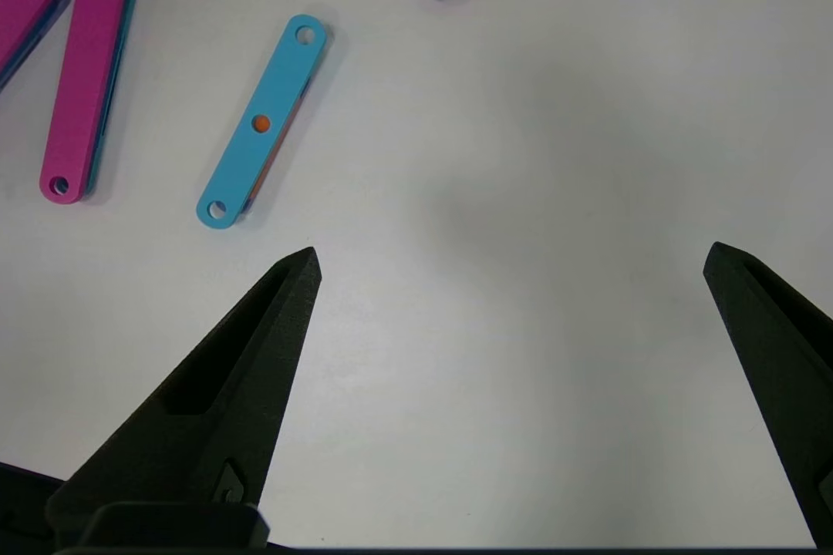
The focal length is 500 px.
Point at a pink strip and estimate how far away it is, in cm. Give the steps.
Location: (95, 25)
Endpoints: (57, 95), (103, 104)
Span in the image = √((103 − 57)² + (104 − 95)²) = 47 px
True span ≈ 2.2 cm
Distance from the camera = focal length × true span ÷ span in the image = 500 × 2.2 ÷ 47 = 23.4 cm
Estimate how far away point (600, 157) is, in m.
0.28
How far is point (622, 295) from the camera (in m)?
0.29
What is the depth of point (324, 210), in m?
0.28
